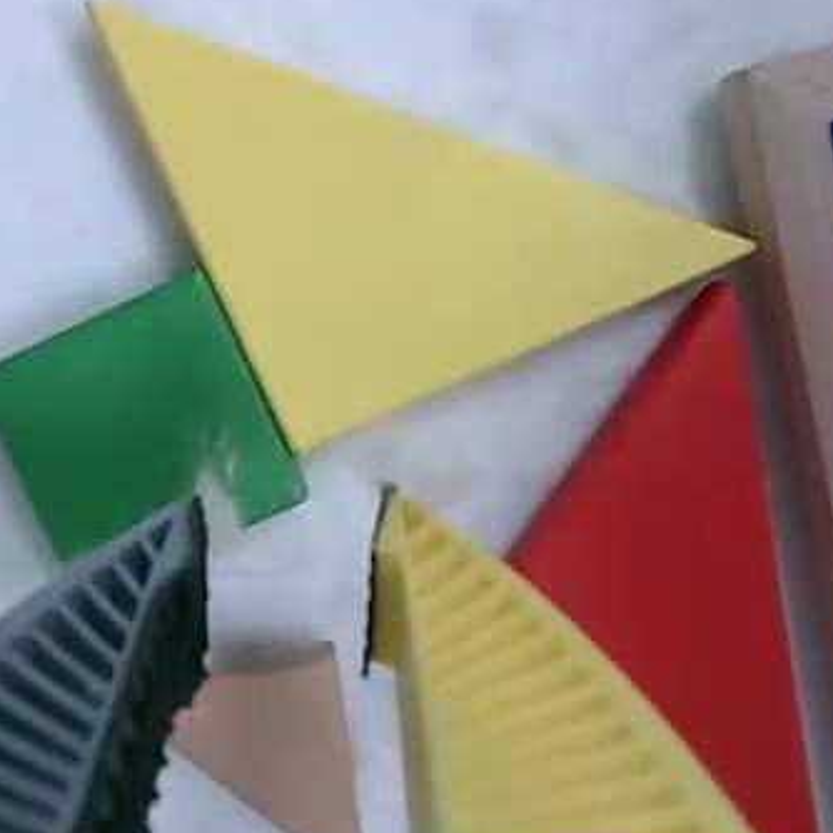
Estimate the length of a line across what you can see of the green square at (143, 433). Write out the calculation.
Actual size ≈ 3.6 cm
Opposite edges: (26, 491), (254, 380)
Size in the image = √((254 - 26)² + (491 - 380)²) = 254 px
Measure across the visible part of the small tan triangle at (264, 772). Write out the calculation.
Actual size ≈ 2.1 cm
Opposite edges: (211, 778), (355, 762)
Size in the image = √((355 - 211)² + (778 - 762)²) = 145 px
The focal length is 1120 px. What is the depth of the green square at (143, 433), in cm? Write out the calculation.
Distance from the camera = focal length × actual size / size in the image = 1120 × 3.6 / 254 = 15.9 cm
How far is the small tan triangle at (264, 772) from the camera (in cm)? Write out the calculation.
Distance from the camera = focal length × actual size / size in the image = 1120 × 2.1 / 145 = 16.2 cm
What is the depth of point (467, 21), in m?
0.16
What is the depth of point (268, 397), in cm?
15.6
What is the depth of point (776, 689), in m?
0.15
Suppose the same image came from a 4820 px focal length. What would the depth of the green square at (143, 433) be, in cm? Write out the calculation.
Distance from the camera = focal length × actual size / size in the image = 4820 × 3.6 / 254 = 68.3 cm
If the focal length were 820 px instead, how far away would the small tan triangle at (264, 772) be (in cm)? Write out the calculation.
Distance from the camera = focal length × actual size / size in the image = 820 × 2.1 / 145 = 11.9 cm
